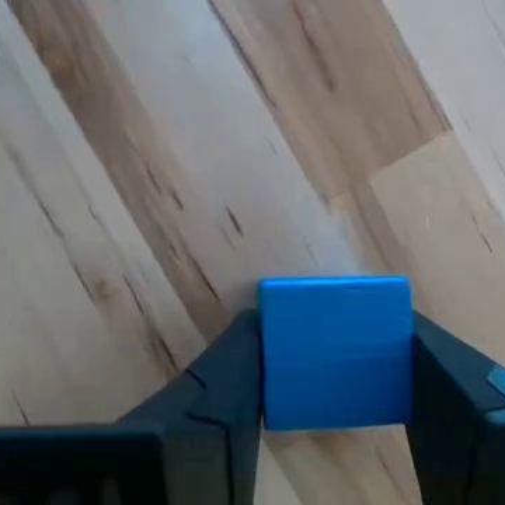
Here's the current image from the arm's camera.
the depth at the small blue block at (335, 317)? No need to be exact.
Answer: About 9cm.
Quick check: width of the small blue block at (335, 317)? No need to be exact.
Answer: About 3cm.
